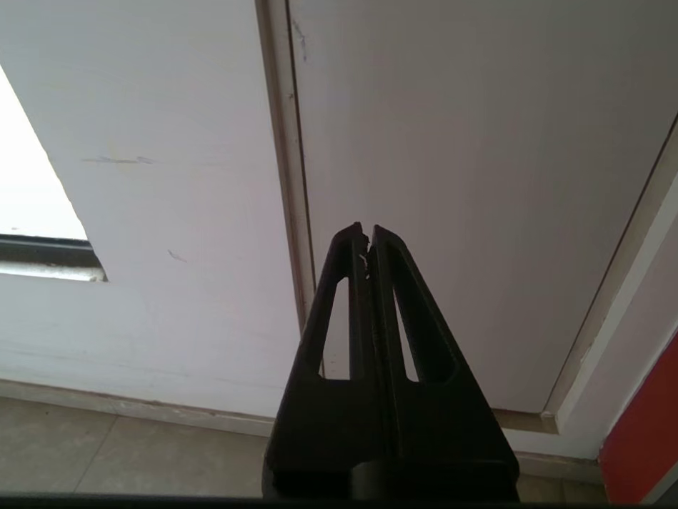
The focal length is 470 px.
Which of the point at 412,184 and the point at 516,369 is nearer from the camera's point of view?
the point at 412,184

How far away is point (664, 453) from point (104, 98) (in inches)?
41.07

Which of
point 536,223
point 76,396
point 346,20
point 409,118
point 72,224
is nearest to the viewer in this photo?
point 346,20

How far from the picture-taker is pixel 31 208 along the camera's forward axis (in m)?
0.947

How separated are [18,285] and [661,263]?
1223 mm

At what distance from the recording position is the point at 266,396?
3.670 ft

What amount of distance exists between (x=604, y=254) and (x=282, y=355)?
0.637 m

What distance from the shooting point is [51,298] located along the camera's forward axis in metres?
1.010

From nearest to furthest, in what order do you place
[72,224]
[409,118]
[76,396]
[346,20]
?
1. [346,20]
2. [409,118]
3. [72,224]
4. [76,396]

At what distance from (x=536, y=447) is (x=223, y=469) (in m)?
0.757

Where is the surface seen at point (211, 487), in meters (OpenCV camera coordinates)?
(-0.314, 0.570, 1.123)

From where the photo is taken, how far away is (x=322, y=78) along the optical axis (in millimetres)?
630

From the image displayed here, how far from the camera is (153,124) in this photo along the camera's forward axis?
2.245ft

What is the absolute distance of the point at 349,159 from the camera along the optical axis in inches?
27.65

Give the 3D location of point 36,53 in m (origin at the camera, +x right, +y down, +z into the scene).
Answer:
(-0.425, -0.281, 0.642)

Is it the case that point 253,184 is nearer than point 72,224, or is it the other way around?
point 253,184

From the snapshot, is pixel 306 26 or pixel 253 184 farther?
pixel 253 184

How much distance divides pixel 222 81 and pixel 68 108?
0.847ft

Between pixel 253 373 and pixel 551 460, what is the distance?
2.365 ft

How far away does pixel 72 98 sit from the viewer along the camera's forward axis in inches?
26.70

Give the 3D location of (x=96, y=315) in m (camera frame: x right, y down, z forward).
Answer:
(-0.545, 0.136, 1.025)

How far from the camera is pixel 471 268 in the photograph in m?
0.802

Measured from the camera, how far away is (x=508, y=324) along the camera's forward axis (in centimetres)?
87.5
